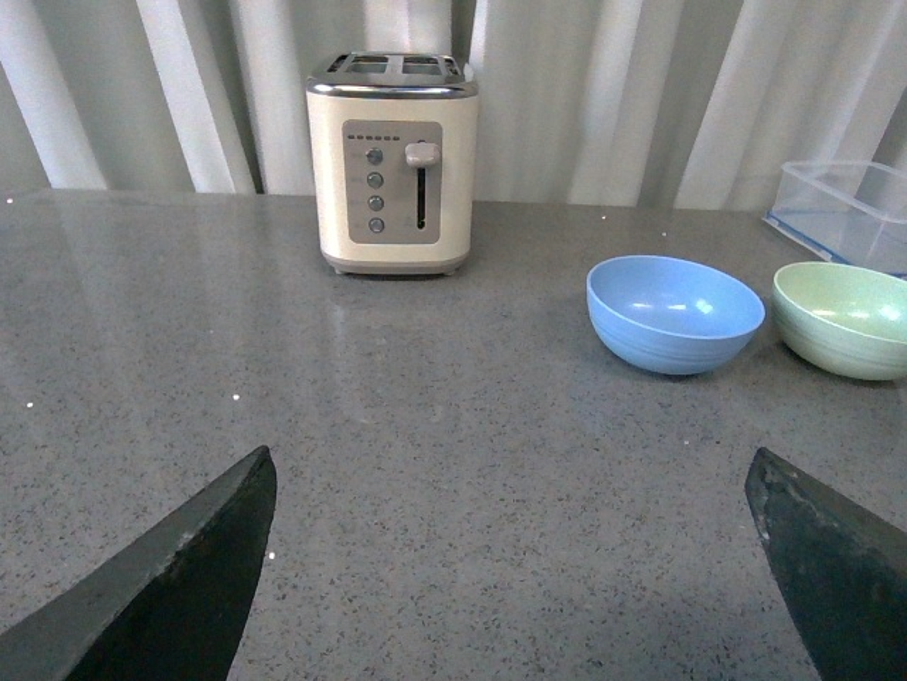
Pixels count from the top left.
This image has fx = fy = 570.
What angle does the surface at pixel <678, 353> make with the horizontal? 72°.
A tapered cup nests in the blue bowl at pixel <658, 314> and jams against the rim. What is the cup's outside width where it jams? 5 inches.
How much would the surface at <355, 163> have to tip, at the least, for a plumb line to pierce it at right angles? 89°.
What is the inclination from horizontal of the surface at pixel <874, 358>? 74°.
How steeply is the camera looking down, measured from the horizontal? 32°.
